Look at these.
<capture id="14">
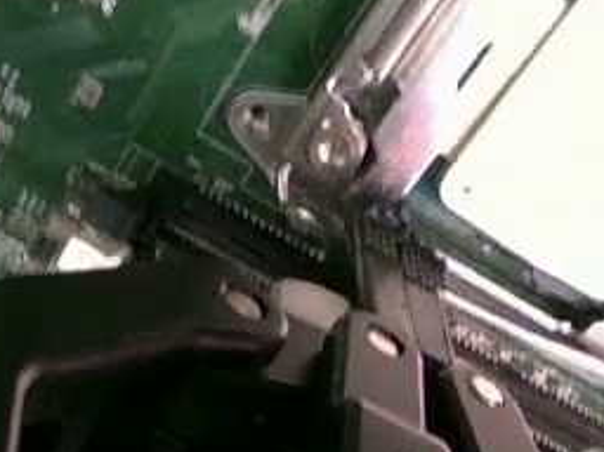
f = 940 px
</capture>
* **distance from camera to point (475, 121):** 5.7 inches.
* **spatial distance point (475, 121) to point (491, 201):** 0.5 inches.
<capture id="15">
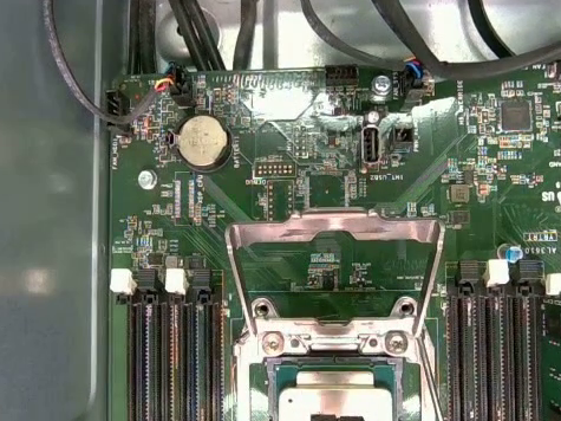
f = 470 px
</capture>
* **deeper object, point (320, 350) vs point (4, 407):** Point (320, 350).
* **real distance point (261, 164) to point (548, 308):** 4.7 inches.
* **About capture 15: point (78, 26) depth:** 7.1 inches.
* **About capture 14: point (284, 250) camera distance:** 6.4 inches.
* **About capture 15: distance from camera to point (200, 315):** 7.1 inches.
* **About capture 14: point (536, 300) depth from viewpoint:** 6.5 inches.
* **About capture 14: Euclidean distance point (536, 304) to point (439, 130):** 1.5 inches.
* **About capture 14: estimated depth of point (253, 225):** 6.4 inches.
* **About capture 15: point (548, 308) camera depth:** 6.2 inches.
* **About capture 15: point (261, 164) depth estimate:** 7.4 inches.
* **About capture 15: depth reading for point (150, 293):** 6.8 inches.
